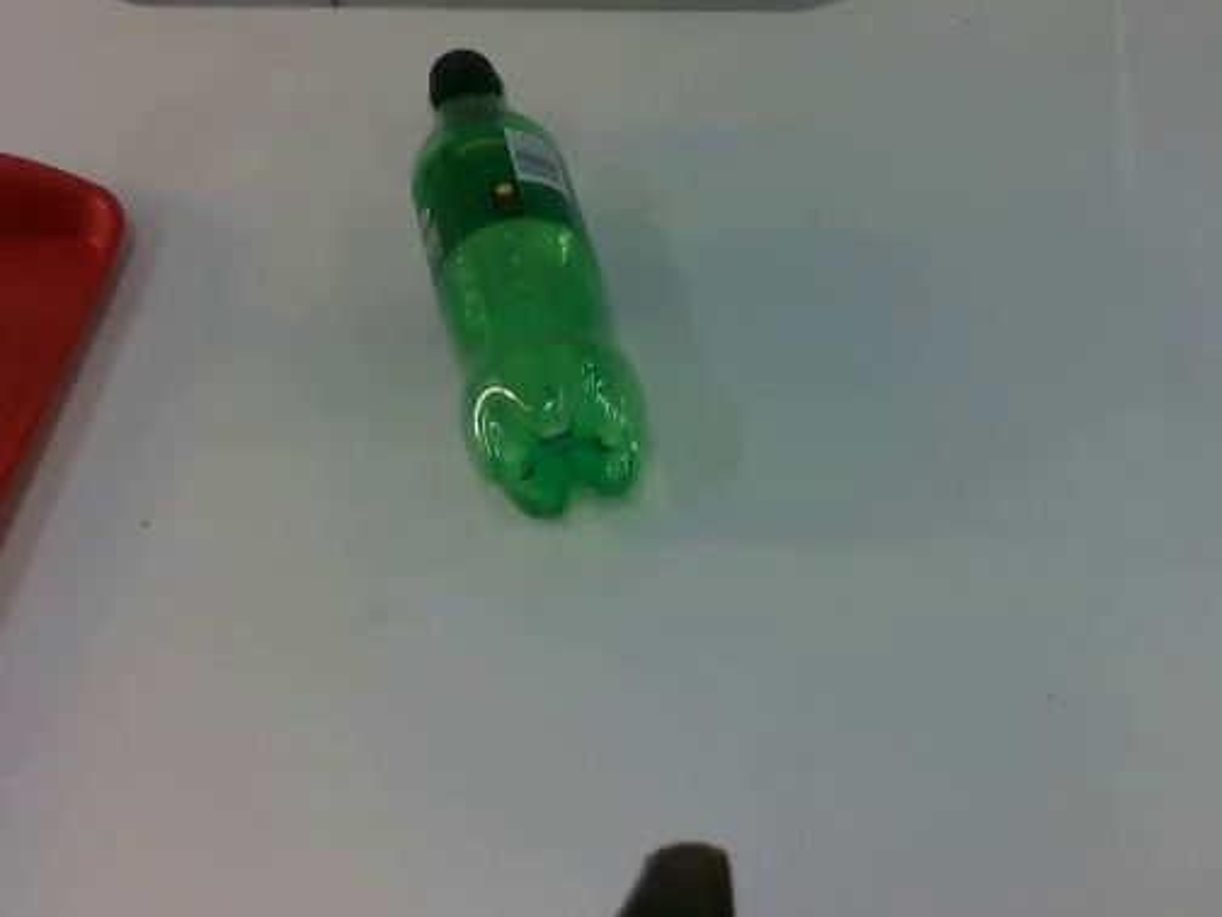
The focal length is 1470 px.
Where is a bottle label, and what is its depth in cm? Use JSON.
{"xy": [498, 173], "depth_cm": 52.9}
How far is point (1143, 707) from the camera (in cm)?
45.8
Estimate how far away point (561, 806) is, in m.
0.44
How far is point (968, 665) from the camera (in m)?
0.47
